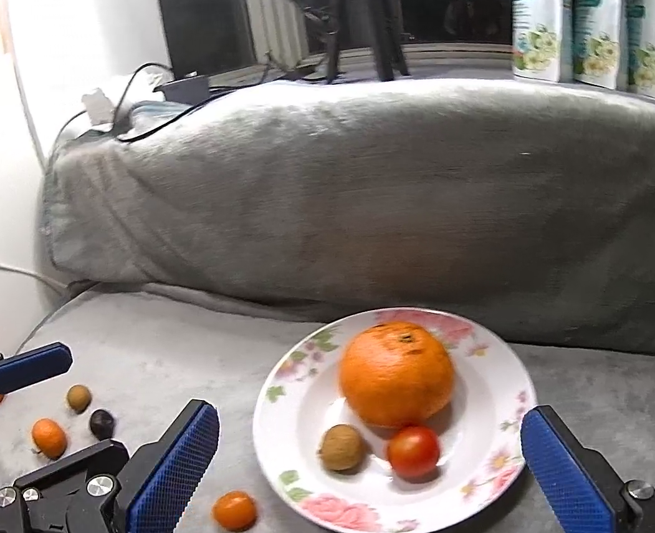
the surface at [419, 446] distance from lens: 19.6 cm
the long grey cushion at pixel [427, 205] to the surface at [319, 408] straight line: 15.9 cm
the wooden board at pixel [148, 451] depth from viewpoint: not in view
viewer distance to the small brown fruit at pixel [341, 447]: 21.2 cm
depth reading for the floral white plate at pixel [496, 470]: 17.5 cm
